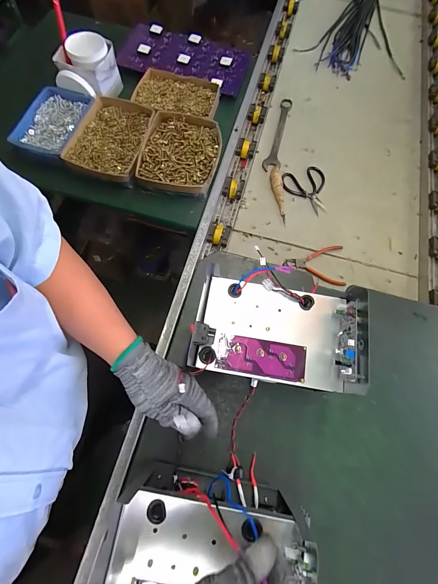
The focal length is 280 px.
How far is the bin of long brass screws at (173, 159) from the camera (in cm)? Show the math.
Edges: (189, 115), (170, 192)
Actual span across the view ≈ 19.7 cm
Span in pixels = sqrt((189 - 170)^2 + (192 - 115)^2) = 79 px
Depth = focal length * actual span / span in pixels = 280 * 19.7 / 79 = 69.8 cm
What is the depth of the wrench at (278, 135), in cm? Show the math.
Edges: (281, 101), (267, 171)
Actual span across the view ≈ 22.3 cm
Span in pixels = sqrt((281 - 267)^2 + (171 - 101)^2) = 71 px
Depth = focal length * actual span / span in pixels = 280 * 22.3 / 71 = 87.9 cm
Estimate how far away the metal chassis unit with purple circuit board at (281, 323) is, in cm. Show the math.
Edges: (198, 309), (369, 339)
Actual span across the view ≈ 26.8 cm
Span in pixels = sqrt((369 - 198)^2 + (339 - 309)^2) = 174 px
Depth = focal length * actual span / span in pixels = 280 * 26.8 / 174 = 43.1 cm
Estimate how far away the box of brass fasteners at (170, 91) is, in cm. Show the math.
Edges: (136, 85), (218, 103)
Actual span across the view ≈ 22.7 cm
Span in pixels = sqrt((218 - 136)^2 + (103 - 85)^2) = 84 px
Depth = focal length * actual span / span in pixels = 280 * 22.7 / 84 = 75.7 cm
